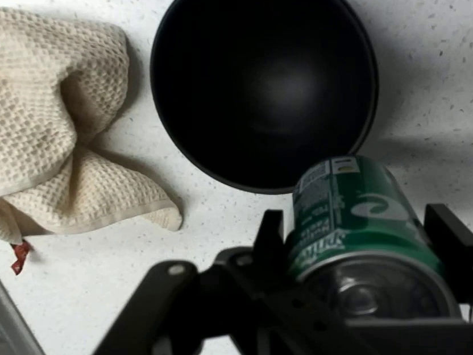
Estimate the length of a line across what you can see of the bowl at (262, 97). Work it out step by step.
Real span ≈ 11.6 cm
Edge pixels: (151, 89), (379, 89)
Span in pixels = 379 - 151 = 228 px
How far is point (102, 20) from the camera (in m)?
0.273
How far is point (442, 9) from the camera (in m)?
0.240
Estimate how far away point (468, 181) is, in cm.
28.5
